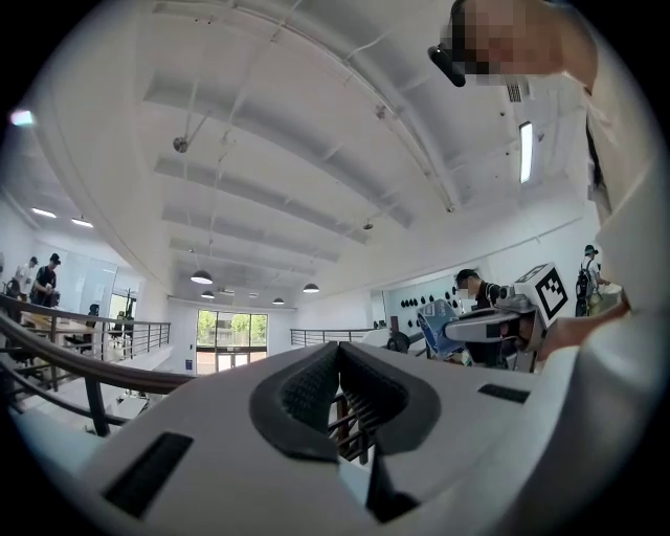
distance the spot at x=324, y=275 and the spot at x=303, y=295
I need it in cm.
It's about 161 centimeters.
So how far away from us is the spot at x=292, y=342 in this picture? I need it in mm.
It's about 6344 millimeters away.
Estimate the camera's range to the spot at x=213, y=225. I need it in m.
The camera is 3.53 meters from the spot at x=213, y=225.
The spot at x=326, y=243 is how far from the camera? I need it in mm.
Around 5168 millimeters.
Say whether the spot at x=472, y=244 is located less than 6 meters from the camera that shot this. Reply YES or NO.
YES.
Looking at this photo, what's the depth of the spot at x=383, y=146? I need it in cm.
Estimated at 210 centimeters.
